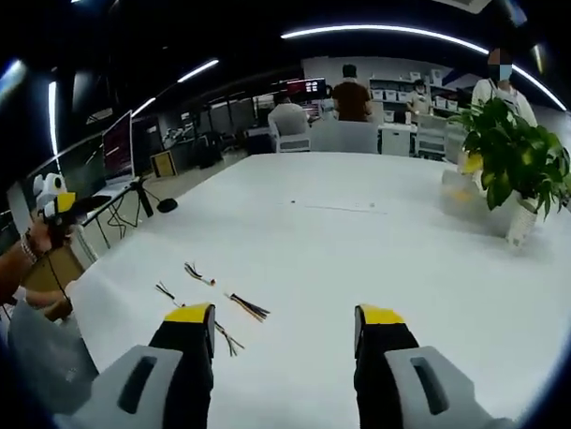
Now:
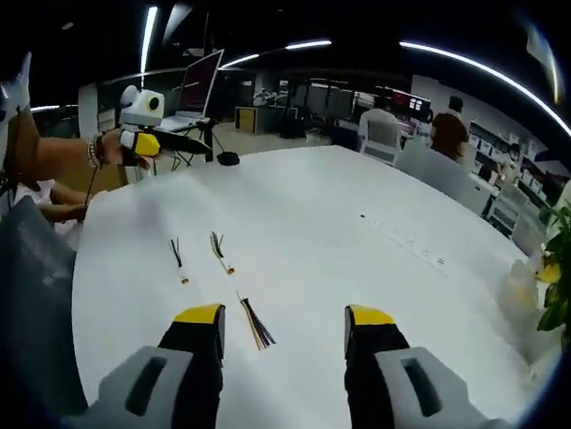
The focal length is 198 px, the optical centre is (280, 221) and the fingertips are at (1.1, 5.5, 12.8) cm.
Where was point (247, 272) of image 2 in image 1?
[225, 278]
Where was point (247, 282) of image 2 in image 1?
[230, 284]
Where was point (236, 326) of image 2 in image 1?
[231, 320]
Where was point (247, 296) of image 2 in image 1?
[232, 292]
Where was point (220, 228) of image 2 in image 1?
[189, 257]
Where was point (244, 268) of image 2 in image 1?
[223, 277]
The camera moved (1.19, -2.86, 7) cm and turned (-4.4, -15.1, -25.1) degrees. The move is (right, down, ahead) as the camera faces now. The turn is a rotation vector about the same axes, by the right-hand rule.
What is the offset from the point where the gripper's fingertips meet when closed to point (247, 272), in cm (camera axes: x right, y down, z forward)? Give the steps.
In image 1: (225, 278)
Lens distortion: small
With the camera's turn undone = (225, 278) rotated by (4.4, 15.1, 25.1) degrees = (263, 244)
Disparity in y = 244 − 272 = -28 px
Pixels from centre = 244 − 221 = 23 px
Depth = (focal length × move down − pixels from centre × move ahead) ÷ disparity = (198 × (-2.86) − 23 × 7) ÷ (-28) = (-566.28 − 161) ÷ (-28) = -727.28 ÷ (-28) = 26.0 cm
Right of the camera ≈ -4.5 cm
Down from the camera ≈ 6.9 cm
From the fingertips = (right, down, depth) − fingertips = (-4.5, 6.9, 26.0) − (1.1, 5.5, 12.8) = (-5.6, 1.4, 13.2) cm
Between the fingers? no
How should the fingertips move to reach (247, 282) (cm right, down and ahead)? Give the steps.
In image 1: (230, 284)
Lens distortion: small
With the camera's turn undone = (230, 284) rotated by (4.4, 15.1, 25.1) degrees = (265, 251)
Disparity in y = 251 − 282 = -31 px
Pixels from centre = 251 − 221 = 30 px
Depth = (focal length × move down − pixels from centre × move ahead) ÷ disparity = (198 × (-2.86) − 30 × 7) ÷ (-31) = (-566.28 − 210) ÷ (-31) = -776.28 ÷ (-31) = 25.0 cm
Right of the camera ≈ -4.3 cm
Down from the camera ≈ 8.1 cm
From the fingertips = (right, down, depth) − fingertips = (-4.3, 8.1, 25.0) − (1.1, 5.5, 12.8) = (-5.4, 2.6, 12.2) cm
Between the fingers? no
